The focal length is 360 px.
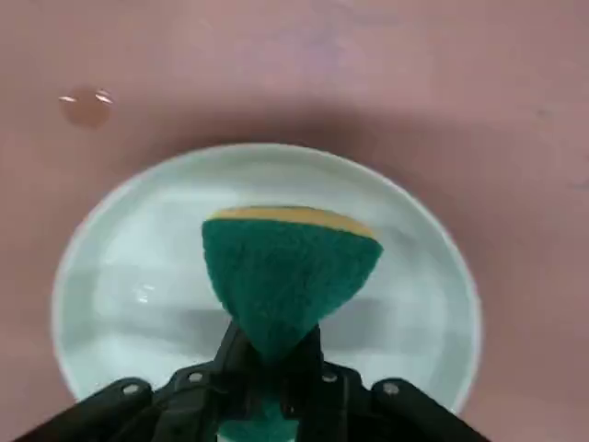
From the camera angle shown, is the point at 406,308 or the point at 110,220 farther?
the point at 406,308

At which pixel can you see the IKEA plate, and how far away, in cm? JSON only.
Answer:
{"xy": [130, 295], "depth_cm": 16.4}

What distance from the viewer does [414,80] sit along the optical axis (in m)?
0.134

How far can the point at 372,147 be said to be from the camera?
14.3 cm

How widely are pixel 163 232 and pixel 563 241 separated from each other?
0.174 m

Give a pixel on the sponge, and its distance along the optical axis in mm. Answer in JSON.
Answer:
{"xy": [287, 267], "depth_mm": 125}

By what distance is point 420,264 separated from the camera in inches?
6.01

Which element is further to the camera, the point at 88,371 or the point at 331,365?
the point at 88,371

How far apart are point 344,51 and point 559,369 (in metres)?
0.183

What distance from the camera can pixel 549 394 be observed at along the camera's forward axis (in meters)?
0.181

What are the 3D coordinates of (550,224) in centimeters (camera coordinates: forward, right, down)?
(15.1, 10.9, 0.0)

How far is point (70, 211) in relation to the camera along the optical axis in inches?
6.11

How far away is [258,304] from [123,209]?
0.221 ft

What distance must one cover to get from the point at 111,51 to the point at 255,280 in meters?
0.102

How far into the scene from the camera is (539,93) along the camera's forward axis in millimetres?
135

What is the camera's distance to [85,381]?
164 mm

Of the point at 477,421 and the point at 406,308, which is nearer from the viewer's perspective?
the point at 406,308

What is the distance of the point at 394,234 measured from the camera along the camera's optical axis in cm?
14.9

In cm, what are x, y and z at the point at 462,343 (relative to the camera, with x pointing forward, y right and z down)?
(15.4, 7.2, 5.2)
